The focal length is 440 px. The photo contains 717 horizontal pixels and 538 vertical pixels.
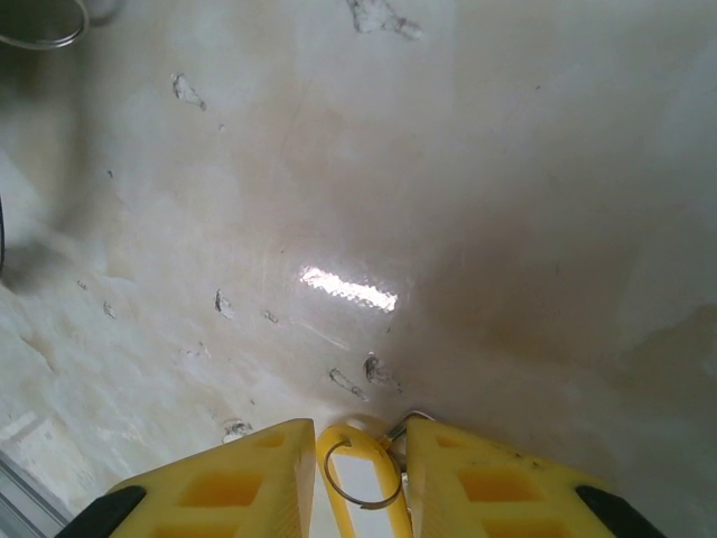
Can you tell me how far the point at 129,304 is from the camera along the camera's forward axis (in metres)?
0.140

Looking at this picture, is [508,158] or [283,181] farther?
[283,181]

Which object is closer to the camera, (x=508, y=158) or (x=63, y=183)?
(x=508, y=158)

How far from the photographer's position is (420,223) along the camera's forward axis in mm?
85

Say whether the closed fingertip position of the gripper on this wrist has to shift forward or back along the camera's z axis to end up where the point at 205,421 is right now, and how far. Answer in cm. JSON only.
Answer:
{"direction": "forward", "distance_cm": 4.2}

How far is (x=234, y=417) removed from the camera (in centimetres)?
12.8

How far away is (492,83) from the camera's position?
0.238ft

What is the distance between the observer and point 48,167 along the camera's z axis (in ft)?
0.472

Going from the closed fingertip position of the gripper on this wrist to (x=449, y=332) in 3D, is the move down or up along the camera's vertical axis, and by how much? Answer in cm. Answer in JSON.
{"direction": "up", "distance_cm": 2.4}

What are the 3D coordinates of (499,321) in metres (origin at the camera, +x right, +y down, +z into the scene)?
(0.026, 0.009, 0.082)

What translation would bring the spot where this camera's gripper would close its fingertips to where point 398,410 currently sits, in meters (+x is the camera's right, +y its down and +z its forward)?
(0.008, -0.005, 0.005)

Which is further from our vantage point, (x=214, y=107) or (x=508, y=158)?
(x=214, y=107)

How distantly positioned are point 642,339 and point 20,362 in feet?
0.761

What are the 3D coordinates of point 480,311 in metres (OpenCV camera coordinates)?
(0.023, 0.007, 0.083)

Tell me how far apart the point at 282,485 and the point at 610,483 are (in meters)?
0.059

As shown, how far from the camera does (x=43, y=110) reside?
137 mm

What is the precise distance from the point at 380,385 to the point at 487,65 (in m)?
0.067

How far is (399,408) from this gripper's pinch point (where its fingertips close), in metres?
0.011

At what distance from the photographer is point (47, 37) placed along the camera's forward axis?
0.410 ft

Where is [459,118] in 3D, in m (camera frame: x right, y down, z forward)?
(0.018, -0.027, 0.077)

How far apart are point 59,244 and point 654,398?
17.5cm

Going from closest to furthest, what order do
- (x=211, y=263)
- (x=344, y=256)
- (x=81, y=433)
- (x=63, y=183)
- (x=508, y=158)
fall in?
1. (x=508, y=158)
2. (x=344, y=256)
3. (x=211, y=263)
4. (x=63, y=183)
5. (x=81, y=433)

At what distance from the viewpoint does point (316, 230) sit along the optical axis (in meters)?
0.097

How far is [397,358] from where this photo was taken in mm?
95

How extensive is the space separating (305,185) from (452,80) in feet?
0.122

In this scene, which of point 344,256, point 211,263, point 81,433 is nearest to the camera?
point 344,256
